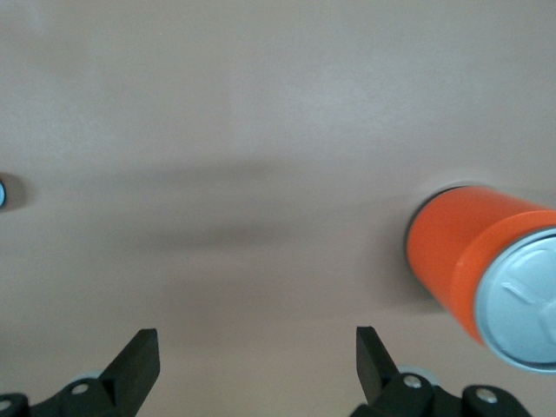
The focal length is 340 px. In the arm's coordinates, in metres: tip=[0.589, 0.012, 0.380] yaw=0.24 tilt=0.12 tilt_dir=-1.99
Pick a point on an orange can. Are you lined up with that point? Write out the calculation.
Orange can: pixel (481, 243)
Where the gripper would land: (288, 197)
Error right in the picture ≈ 0.217 m
Error up in the picture ≈ -0.022 m
Picture right, in the arm's axes = (cos(yaw), sin(yaw)) = (cos(0.24), sin(0.24)) = (0.971, 0.238)
Picture up, in the arm's axes = (-sin(yaw), cos(yaw)) = (-0.238, 0.971)
Move = error right × picture right + error up × picture up = 0.217 × (0.971, 0.238) + (-0.022) × (-0.238, 0.971) = (0.216, 0.030) m
Target = tip + move = (0.589, 0.012) + (0.216, 0.030) = (0.805, 0.042) m
Length of the move = √(0.216² + 0.030²) = 0.218 m
Lined up (within 0.02 m)? 0.218 ≥ 0.02, so no
